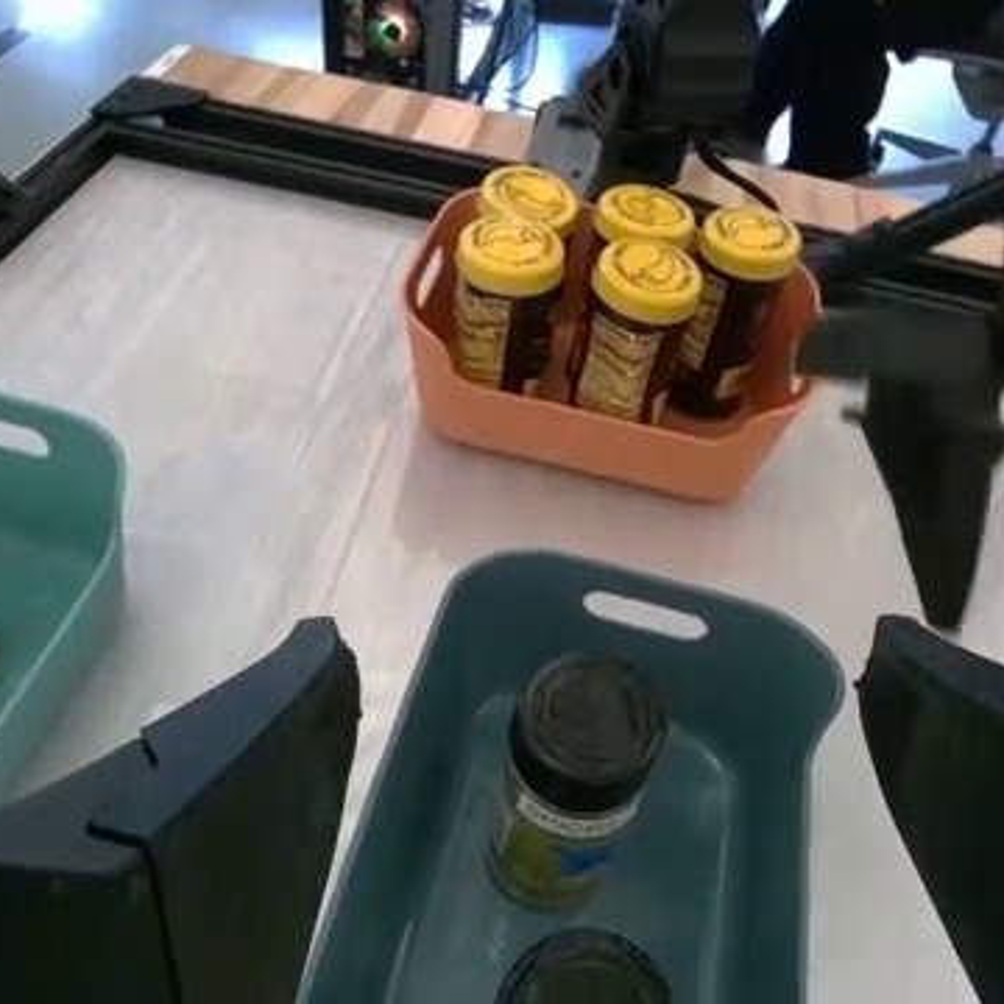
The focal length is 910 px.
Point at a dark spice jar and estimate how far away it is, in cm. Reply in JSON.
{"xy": [587, 720], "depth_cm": 25.7}
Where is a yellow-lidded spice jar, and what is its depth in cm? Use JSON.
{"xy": [748, 241], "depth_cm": 44.4}
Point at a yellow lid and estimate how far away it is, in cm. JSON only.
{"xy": [648, 277], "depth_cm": 40.8}
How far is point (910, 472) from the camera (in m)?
0.291
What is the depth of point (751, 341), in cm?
47.3
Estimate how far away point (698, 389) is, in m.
0.492
